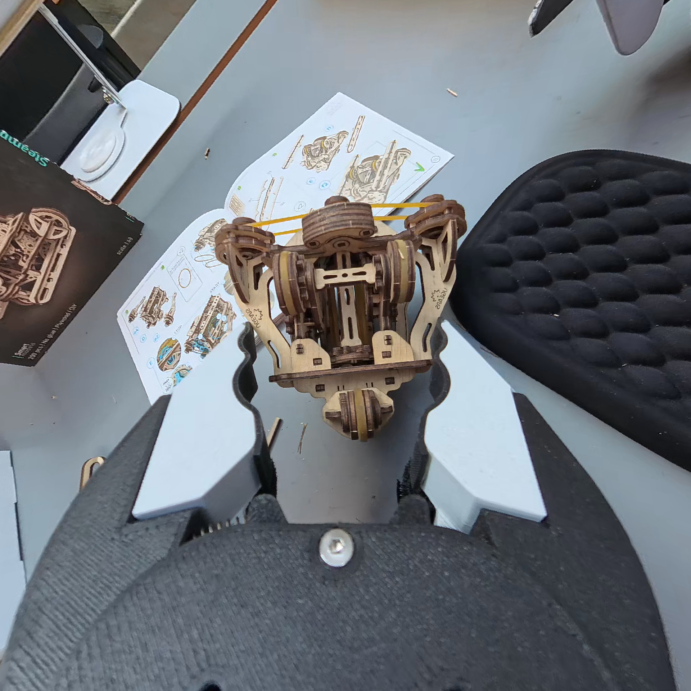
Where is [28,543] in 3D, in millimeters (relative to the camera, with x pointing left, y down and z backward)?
(273, 171, -250)

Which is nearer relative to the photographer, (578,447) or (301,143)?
(578,447)

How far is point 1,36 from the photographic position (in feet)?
0.778

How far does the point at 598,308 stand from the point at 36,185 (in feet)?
1.315

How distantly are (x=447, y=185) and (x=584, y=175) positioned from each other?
0.076 metres

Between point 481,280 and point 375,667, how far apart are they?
0.161 meters

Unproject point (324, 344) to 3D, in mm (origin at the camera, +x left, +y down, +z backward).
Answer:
(10, 0, -140)

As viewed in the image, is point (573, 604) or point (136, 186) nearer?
point (573, 604)

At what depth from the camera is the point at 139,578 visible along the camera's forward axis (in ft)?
0.155

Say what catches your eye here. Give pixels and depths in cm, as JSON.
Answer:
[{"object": "grey table", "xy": [374, 68], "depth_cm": 25.7}, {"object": "cushion", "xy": [583, 284], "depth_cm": 14.3}, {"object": "black kit box", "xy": [45, 254], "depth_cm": 26.5}, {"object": "wooden model", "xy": [344, 290], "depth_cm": 13.2}, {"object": "open instruction booklet", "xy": [335, 158], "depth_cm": 23.8}]

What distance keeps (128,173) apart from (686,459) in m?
0.525

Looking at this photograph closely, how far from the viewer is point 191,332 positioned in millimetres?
241

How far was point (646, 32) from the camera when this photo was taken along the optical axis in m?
0.145

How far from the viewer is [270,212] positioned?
24.0 cm

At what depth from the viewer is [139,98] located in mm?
389

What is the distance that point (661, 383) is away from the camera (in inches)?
4.79

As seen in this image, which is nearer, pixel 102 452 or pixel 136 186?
pixel 102 452

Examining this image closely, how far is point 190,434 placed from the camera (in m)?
0.075
